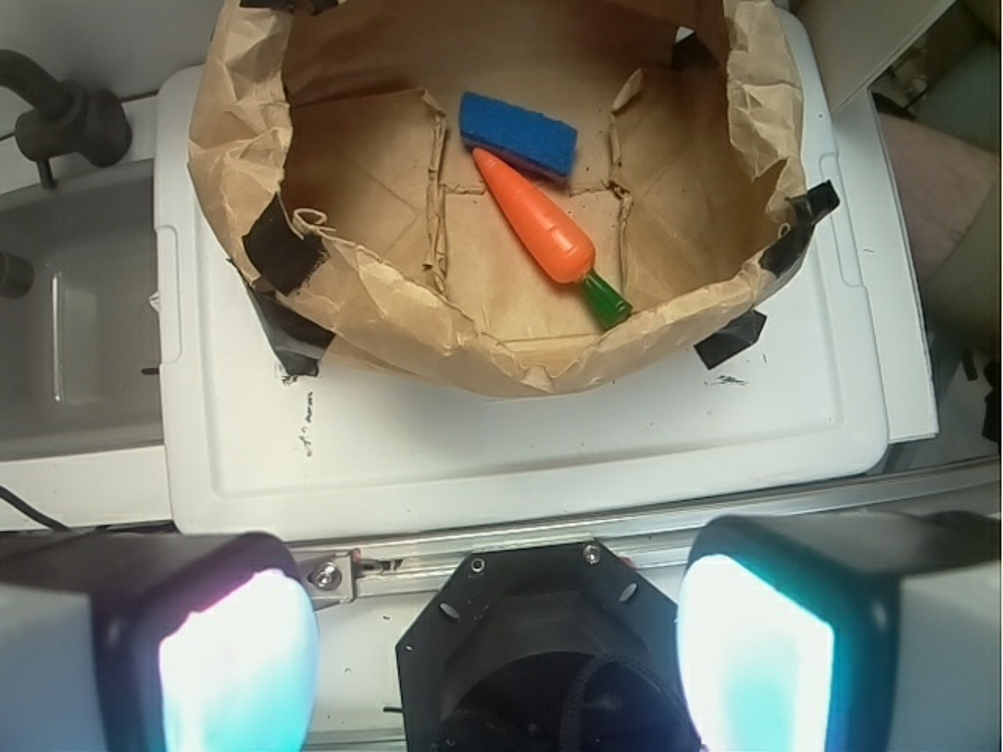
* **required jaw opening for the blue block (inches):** 1.2
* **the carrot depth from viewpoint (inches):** 10.9
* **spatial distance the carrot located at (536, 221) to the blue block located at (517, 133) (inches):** 2.0
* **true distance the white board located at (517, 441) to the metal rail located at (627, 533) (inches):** 3.0
